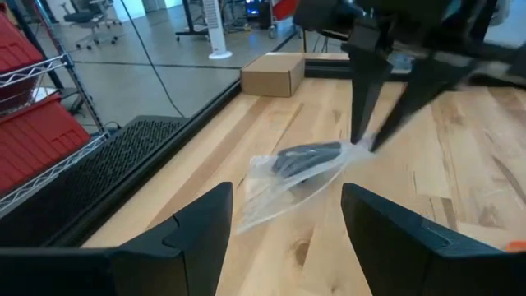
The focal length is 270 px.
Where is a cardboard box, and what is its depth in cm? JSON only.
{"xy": [273, 75], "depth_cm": 51.0}
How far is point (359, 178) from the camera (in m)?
0.323
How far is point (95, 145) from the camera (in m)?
1.092
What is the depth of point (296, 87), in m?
0.544
